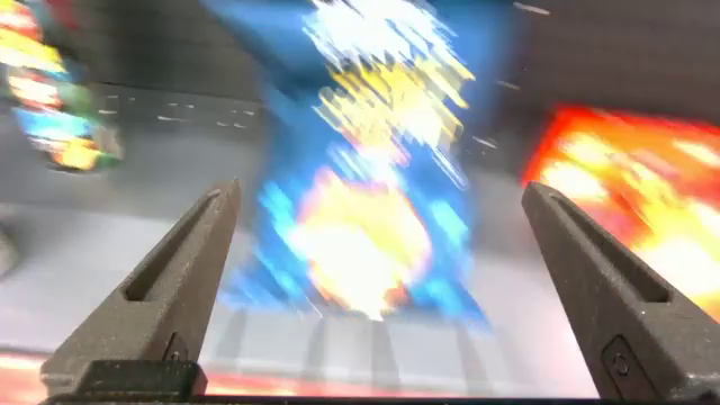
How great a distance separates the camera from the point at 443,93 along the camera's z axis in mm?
237

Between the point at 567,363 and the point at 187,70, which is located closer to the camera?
the point at 567,363

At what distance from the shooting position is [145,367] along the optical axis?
0.064 metres

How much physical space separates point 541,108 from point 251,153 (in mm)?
360

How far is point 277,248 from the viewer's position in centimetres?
27.4

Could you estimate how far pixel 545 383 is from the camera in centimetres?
27.1

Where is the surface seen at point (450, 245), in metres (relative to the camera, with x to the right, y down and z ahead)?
(0.071, 0.035, 0.281)

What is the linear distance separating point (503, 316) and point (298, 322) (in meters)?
0.174

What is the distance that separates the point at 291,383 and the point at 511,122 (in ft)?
1.275

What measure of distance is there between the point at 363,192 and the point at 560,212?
0.157m

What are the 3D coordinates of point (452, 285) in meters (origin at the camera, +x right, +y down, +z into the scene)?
(0.078, 0.069, 0.299)

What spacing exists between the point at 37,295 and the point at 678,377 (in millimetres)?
380

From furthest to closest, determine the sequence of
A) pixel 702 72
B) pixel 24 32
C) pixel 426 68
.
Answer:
1. pixel 702 72
2. pixel 24 32
3. pixel 426 68

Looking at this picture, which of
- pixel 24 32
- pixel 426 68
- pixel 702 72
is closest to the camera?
pixel 426 68

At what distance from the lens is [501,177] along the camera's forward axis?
477 millimetres

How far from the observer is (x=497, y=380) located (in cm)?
26.9

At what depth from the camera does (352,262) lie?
0.892 feet

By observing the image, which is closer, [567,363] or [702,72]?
[567,363]

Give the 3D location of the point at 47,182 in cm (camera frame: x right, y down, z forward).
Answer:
(-32.2, -1.8, 38.0)

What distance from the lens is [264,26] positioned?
0.807 ft

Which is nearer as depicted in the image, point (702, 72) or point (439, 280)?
point (439, 280)

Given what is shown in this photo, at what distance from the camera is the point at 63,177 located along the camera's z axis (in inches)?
15.38
